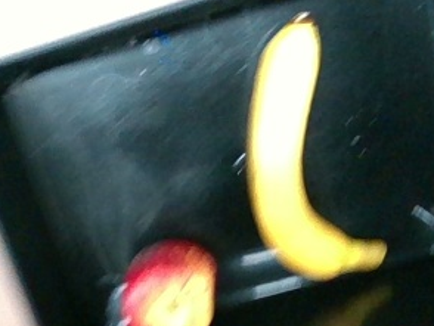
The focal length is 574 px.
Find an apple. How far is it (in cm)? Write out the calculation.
Pixel: (170, 295)
Edge pixels: (119, 294), (215, 300)
Apparent size = √((215 - 119)² + (300 - 294)²) = 96 px
True size ≈ 6.8 cm
Distance = focal length × true size / apparent size = 574 × 6.8 / 96 = 40.7 cm
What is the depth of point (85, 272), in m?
0.461
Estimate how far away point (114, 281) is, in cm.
46.3
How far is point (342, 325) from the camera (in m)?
0.397
